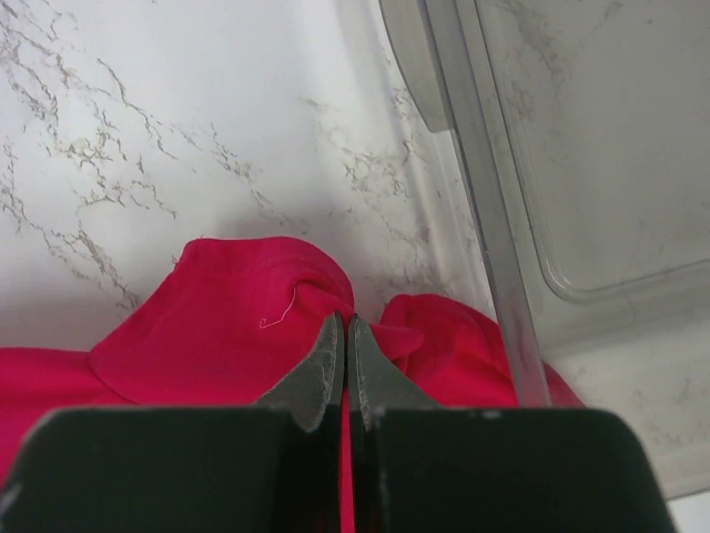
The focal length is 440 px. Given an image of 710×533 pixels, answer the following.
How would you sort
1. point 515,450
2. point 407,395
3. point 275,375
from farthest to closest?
1. point 275,375
2. point 407,395
3. point 515,450

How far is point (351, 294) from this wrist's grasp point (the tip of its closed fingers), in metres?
0.069

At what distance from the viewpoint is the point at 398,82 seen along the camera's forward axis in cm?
24.9

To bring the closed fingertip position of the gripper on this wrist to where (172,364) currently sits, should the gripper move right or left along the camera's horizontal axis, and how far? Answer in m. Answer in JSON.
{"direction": "left", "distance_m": 0.086}

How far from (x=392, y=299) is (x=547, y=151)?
12.5 cm

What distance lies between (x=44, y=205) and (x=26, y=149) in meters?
0.033

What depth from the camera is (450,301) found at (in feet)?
0.831

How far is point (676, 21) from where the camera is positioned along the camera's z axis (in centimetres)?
25.0

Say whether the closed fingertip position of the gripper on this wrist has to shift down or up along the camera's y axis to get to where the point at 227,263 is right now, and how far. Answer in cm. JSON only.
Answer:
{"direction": "up", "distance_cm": 2.3}

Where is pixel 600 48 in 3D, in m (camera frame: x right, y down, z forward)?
(0.144, -0.128, 0.250)

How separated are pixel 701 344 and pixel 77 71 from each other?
40.3 centimetres

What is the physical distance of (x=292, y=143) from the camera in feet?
0.817

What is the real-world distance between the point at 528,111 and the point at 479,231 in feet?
0.419

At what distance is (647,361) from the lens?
0.860 ft

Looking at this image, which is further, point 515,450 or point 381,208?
point 381,208

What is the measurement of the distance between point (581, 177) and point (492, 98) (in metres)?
0.070

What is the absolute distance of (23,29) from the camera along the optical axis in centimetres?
24.1

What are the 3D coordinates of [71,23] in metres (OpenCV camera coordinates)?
(-0.159, -0.137, 0.242)

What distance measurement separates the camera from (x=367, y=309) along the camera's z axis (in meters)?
0.256

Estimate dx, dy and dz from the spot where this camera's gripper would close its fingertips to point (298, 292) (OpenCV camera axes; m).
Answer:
(-0.021, -0.010, 0.038)

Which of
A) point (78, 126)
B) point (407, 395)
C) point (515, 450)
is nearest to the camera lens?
point (515, 450)

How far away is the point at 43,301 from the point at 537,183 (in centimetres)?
29.7

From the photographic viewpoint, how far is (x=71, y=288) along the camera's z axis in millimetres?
250

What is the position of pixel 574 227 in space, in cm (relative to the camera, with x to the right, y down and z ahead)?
(13.1, -2.4, 25.5)

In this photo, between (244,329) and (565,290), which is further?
(565,290)

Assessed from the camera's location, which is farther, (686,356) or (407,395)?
(686,356)

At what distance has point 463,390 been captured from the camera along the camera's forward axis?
0.227 m
